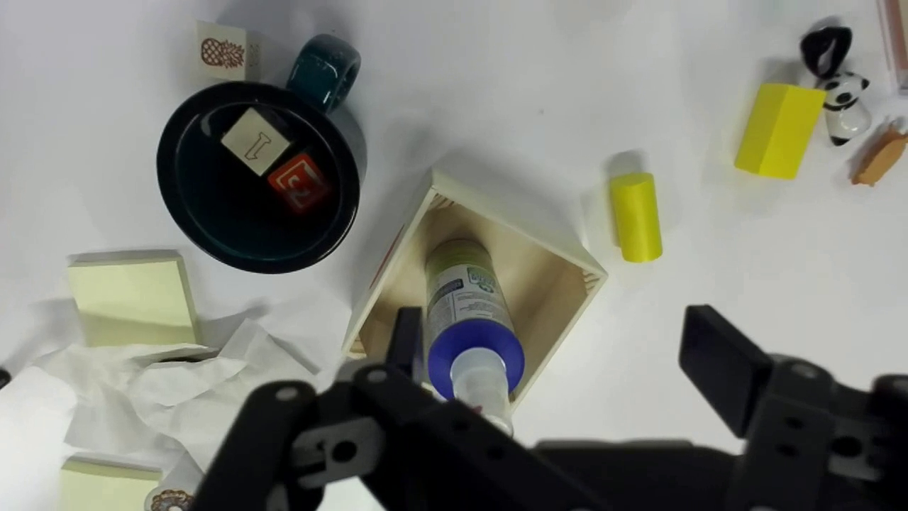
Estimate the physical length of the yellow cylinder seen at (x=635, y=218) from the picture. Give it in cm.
6.5 cm.
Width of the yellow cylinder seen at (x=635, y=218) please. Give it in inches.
1.2 in.
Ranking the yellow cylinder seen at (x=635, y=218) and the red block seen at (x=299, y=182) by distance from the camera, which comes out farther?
The yellow cylinder.
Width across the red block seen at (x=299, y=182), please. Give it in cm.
2.9 cm.
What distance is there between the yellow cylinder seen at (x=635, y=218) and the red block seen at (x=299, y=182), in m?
0.233 m.
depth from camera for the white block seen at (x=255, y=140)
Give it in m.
0.311 m.
